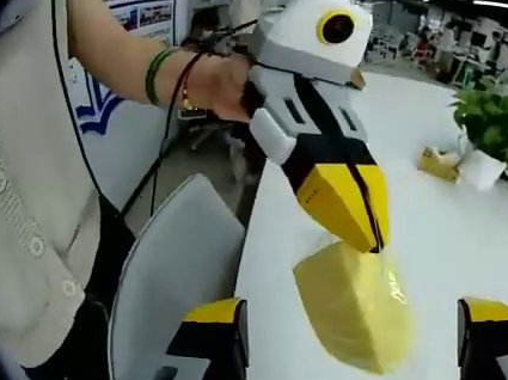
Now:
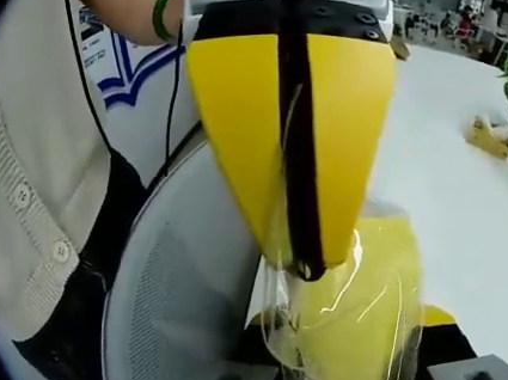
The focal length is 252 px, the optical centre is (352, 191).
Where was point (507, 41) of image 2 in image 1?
[464, 59]
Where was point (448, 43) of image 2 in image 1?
[406, 64]
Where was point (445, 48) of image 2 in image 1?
[402, 70]
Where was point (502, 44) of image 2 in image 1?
[460, 63]
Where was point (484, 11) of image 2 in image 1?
[443, 30]
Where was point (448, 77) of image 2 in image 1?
[403, 104]
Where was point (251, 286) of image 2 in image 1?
hidden
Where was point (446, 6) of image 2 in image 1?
[405, 28]
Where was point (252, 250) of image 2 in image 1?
[228, 280]
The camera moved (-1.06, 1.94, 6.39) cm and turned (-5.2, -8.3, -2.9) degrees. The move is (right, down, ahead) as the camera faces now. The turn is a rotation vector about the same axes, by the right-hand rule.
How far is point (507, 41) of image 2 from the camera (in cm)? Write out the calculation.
In image 1: (464, 59)
Lens distortion: too large to triangulate
Estimated depth: about 407.2 cm
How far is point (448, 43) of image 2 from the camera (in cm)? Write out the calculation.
In image 1: (406, 64)
Lens distortion: too large to triangulate
Estimated depth: about 477.9 cm
